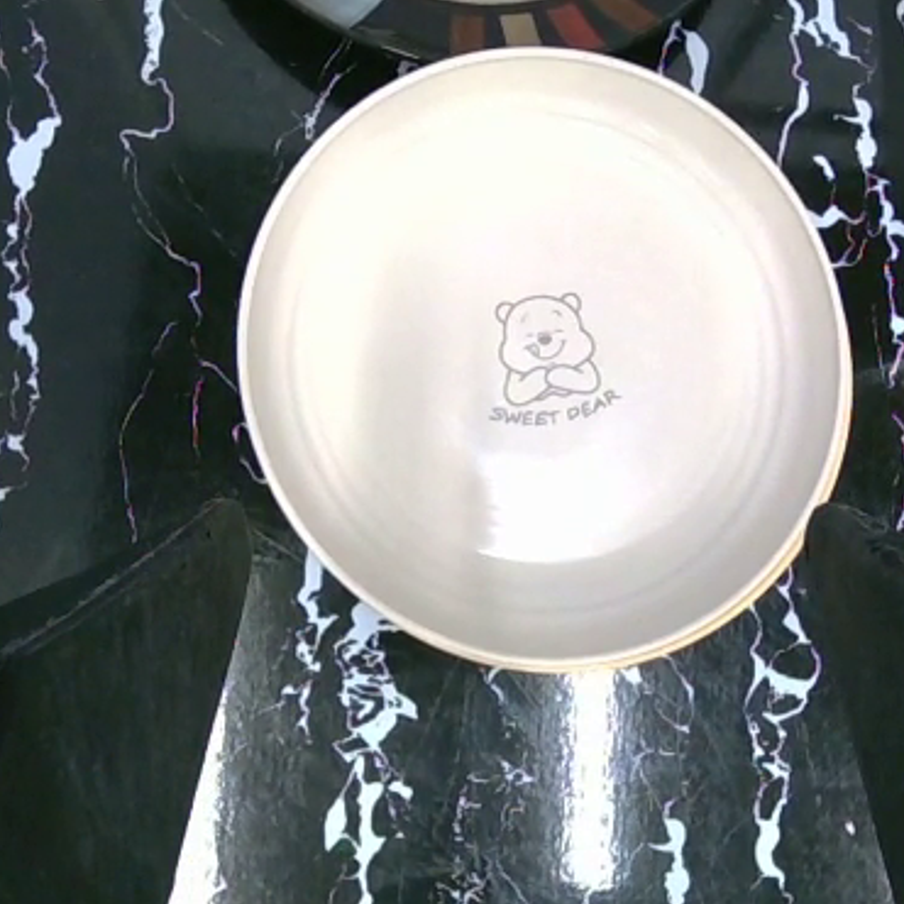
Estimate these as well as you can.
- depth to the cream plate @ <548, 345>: 32.4cm
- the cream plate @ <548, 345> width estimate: 19.5cm
